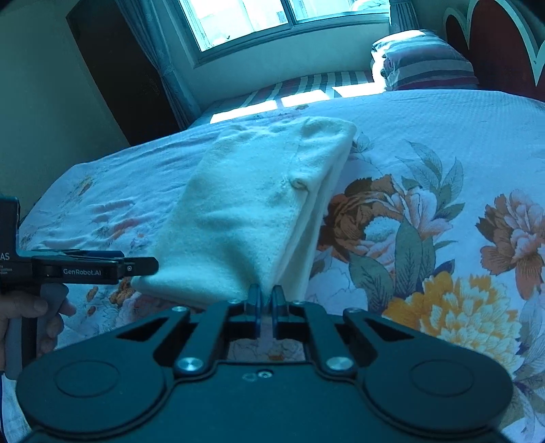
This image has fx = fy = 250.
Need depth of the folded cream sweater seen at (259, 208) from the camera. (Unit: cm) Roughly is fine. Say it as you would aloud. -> twenty centimetres
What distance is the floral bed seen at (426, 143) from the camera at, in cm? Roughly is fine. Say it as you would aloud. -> twenty-six centimetres
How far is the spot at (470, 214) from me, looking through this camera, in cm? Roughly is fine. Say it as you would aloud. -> seventeen centimetres
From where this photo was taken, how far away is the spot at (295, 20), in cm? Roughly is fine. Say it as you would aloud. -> one hundred thirty-eight centimetres
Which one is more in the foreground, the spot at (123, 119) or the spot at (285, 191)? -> the spot at (285, 191)
